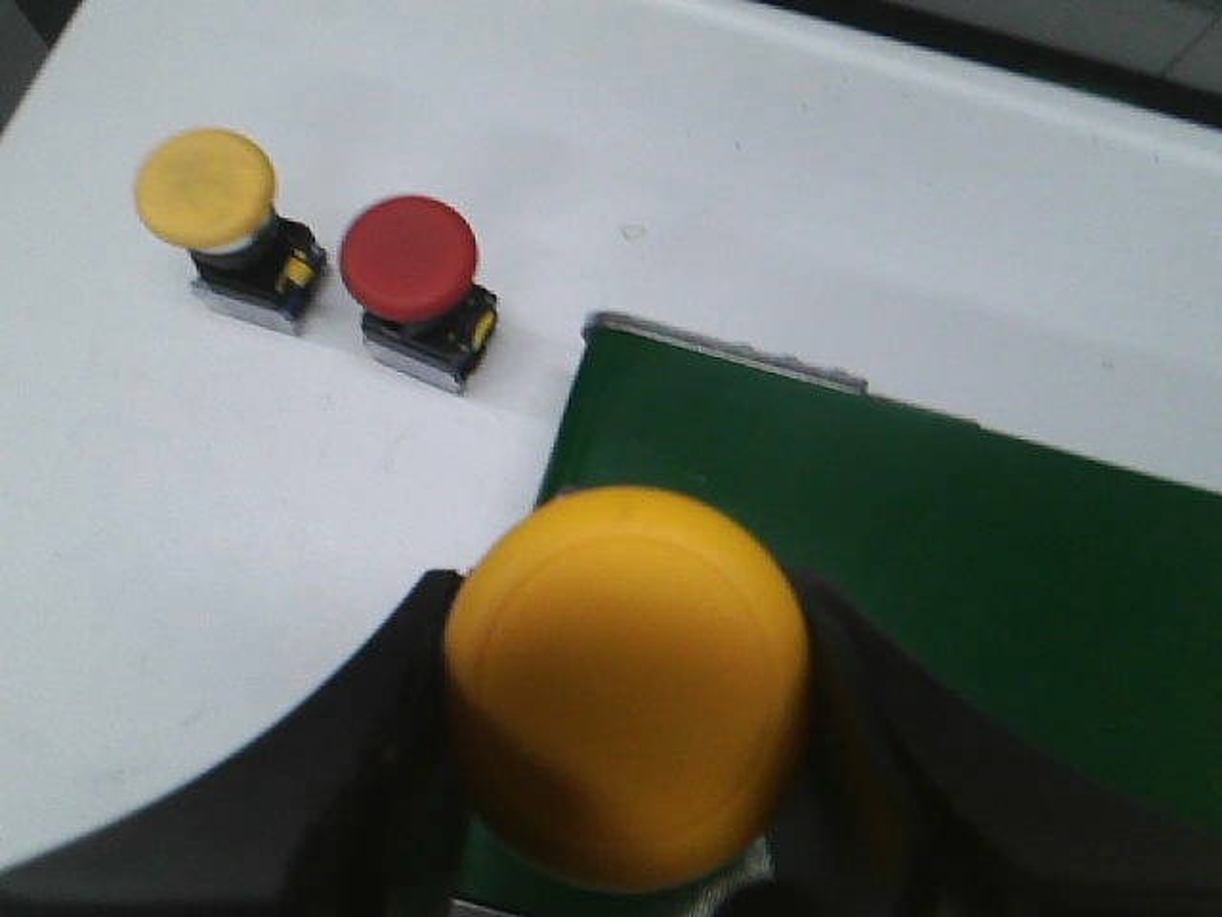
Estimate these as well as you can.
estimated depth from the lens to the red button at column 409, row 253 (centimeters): 25.9
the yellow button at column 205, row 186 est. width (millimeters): 37
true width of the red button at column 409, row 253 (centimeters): 3.7
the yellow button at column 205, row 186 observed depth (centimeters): 26.1
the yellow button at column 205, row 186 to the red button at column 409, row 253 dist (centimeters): 5.9
